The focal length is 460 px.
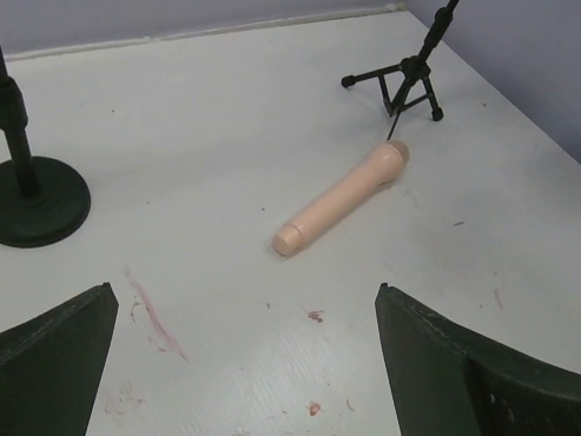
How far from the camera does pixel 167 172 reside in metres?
0.532

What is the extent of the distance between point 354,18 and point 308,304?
0.616 metres

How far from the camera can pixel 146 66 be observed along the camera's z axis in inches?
25.11

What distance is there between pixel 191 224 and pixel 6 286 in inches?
7.35

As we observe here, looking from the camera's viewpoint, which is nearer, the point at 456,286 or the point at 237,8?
the point at 456,286

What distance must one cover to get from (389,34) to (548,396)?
0.895 meters

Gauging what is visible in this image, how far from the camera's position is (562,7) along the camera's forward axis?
0.766m

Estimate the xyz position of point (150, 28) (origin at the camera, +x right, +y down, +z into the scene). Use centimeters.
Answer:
(-20.8, -28.0, 68.3)

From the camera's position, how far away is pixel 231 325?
0.436 metres

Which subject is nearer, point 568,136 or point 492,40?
point 568,136

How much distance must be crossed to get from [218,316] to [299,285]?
9.4cm

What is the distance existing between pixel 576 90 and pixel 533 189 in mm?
216

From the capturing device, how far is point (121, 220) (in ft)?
1.556

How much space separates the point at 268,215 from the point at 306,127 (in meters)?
0.172

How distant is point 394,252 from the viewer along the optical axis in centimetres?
54.8

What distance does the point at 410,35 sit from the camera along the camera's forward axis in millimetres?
889

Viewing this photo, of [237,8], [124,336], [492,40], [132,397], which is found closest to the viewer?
[132,397]

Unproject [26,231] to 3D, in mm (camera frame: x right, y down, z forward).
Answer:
(-252, 13, 424)

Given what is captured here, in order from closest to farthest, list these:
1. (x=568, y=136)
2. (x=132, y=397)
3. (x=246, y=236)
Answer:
(x=132, y=397)
(x=246, y=236)
(x=568, y=136)

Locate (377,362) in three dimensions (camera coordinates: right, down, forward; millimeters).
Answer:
(86, 143, 454)

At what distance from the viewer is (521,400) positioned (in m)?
0.067

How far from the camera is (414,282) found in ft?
1.738

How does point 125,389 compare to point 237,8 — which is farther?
point 237,8
